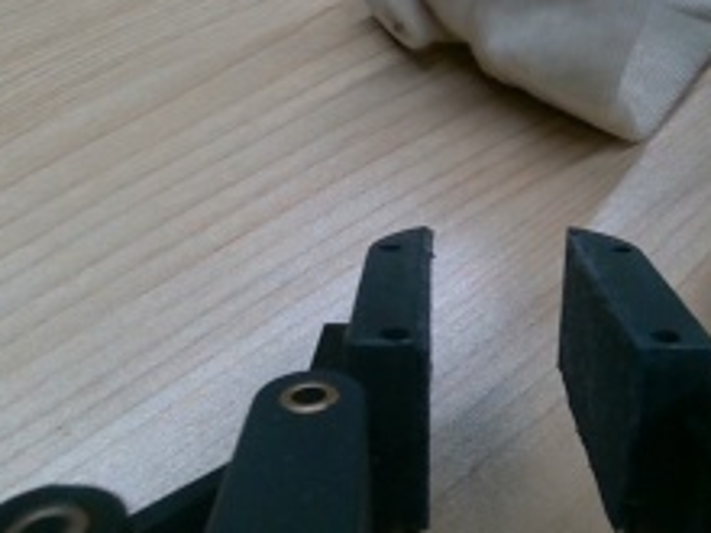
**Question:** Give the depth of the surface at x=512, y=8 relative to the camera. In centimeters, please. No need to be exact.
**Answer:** about 14 centimeters

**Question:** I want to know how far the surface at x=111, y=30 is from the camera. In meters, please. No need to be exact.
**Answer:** about 0.18 meters

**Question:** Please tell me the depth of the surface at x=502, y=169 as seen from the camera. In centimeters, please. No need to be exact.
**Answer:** about 15 centimeters

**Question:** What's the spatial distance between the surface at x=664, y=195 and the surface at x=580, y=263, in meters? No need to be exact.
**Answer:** about 0.07 meters

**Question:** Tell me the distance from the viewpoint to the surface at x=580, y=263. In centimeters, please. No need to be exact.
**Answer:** about 9 centimeters

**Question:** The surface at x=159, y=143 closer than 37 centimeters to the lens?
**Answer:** yes

